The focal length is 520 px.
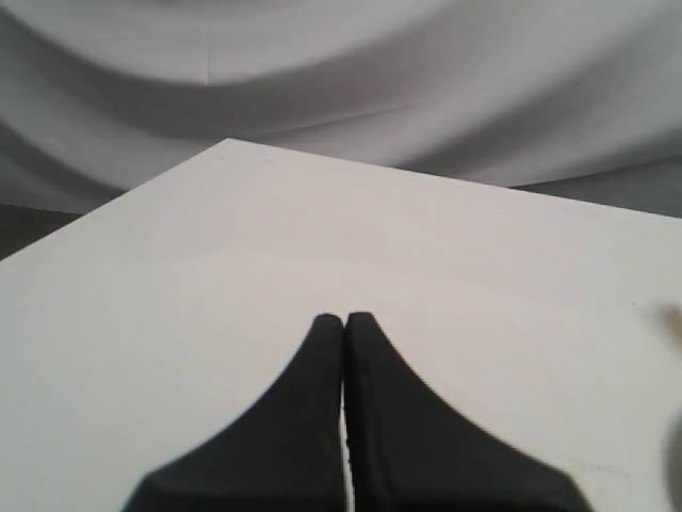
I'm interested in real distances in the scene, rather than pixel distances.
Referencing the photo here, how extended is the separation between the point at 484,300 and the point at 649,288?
162 mm

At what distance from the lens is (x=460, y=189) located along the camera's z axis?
681mm

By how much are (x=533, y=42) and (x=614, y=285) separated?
484 mm

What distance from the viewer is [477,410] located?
36.6 cm

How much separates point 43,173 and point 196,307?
3.167ft

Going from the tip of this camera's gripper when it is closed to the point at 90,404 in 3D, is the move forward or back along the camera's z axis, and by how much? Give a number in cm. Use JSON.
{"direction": "forward", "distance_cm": 23.8}

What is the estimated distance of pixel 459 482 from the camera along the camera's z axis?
54 mm

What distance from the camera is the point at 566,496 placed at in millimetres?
52

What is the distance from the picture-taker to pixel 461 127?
0.937 m

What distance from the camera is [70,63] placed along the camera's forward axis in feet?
3.437

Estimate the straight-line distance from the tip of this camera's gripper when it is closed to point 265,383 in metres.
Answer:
0.278

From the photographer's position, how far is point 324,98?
3.245ft

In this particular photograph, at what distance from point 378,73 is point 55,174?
785mm

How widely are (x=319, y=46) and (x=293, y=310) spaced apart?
2.056ft

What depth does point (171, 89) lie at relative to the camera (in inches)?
41.37

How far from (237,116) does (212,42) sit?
0.479 ft

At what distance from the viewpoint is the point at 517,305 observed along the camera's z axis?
1.541 feet

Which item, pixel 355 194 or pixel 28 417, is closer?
pixel 28 417

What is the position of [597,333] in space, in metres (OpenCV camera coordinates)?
(0.215, 0.084, 0.441)

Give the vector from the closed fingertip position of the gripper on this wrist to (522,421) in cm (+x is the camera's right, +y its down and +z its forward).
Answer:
(12.2, 9.6, 23.8)

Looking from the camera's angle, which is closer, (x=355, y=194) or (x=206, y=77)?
(x=355, y=194)

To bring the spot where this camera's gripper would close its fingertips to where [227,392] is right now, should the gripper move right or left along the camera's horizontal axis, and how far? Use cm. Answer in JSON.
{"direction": "left", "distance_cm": 8.1}

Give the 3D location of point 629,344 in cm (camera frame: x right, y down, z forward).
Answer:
(23.5, 9.1, 43.0)

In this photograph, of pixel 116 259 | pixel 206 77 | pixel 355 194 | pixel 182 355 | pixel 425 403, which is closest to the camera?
pixel 425 403

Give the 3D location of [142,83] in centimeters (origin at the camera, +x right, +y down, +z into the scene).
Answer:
(-39.2, -29.5, 105.2)

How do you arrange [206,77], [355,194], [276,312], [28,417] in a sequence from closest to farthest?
[28,417], [276,312], [355,194], [206,77]
